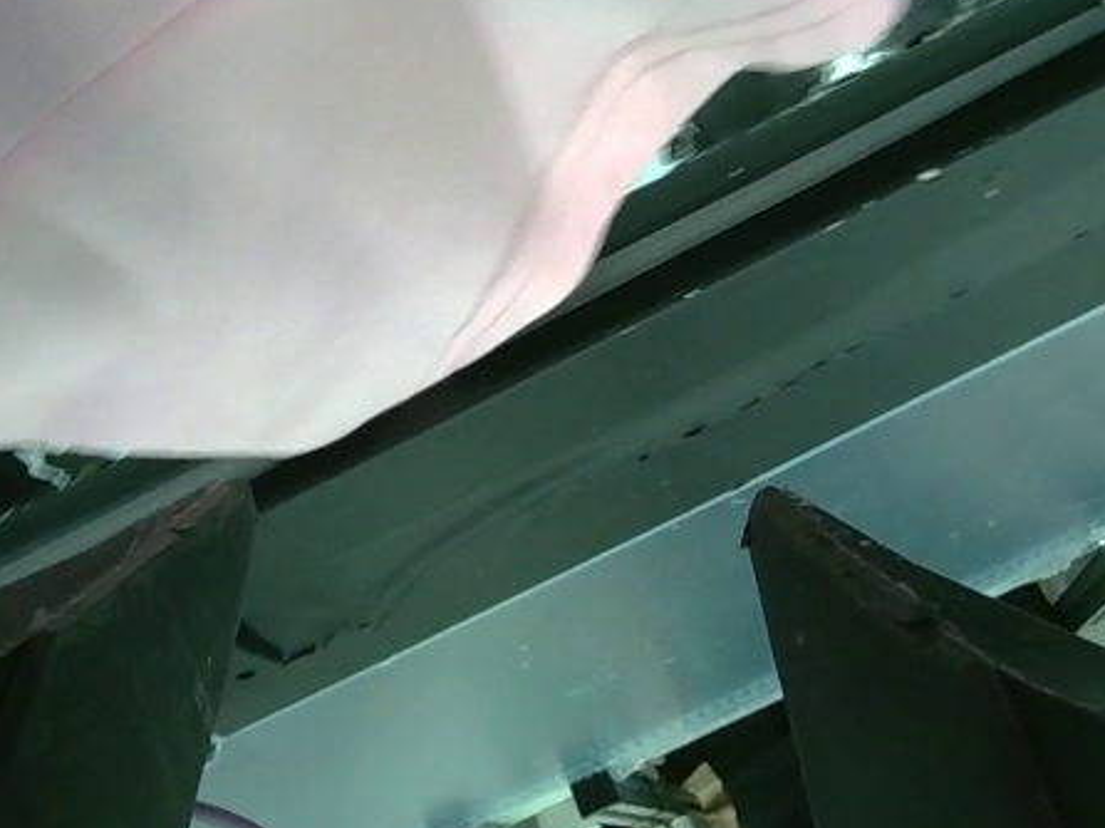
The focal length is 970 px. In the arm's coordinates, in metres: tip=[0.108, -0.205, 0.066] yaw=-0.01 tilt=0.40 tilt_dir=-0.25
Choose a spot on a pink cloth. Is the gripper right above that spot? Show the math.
Pink cloth: at (174, 110)
Going straight down, the gripper lands at: (396, 247)
Gap right in the image ~ -0.029 m
Gap up in the image ~ 0.041 m
Image right, in the arm's axes = (cos(yaw), sin(yaw)) = (cos(-0.01), sin(-0.01)) = (1.000, -0.010)
Image up, in the arm's axes = (-sin(yaw), cos(yaw)) = (0.010, 1.000)
Move = gap right * image right + gap up * image up = -0.029 * (1.000, -0.010) + 0.041 * (0.010, 1.000) = (-0.029, 0.041) m
New position = tip + move = (0.108, -0.205) + (-0.029, 0.041) = (0.079, -0.164) m
Distance to move = sqrt((-0.029)**2 + 0.041**2) = 0.050 m
Lined up (within 0.02 m)? 0.050 >= 0.02, so no
